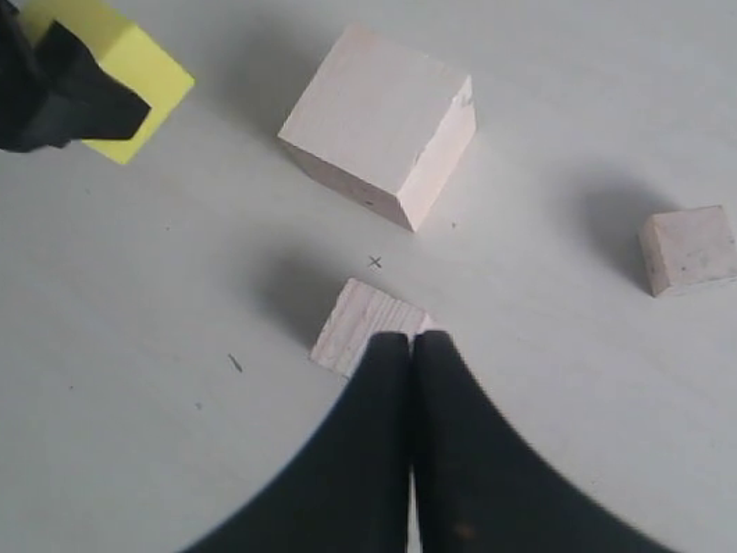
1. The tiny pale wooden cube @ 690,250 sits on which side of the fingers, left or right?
right
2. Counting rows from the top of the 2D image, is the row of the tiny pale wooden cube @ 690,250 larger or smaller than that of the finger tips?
smaller
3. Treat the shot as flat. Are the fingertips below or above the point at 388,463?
above
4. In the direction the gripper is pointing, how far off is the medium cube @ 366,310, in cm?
22.8
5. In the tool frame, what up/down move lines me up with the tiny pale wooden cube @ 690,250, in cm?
down by 8.4
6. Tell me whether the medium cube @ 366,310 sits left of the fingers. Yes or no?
yes
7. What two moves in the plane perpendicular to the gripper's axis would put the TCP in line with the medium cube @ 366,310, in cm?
left by 1.9, then down by 11.7
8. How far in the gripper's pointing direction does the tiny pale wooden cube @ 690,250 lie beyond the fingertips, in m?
0.232
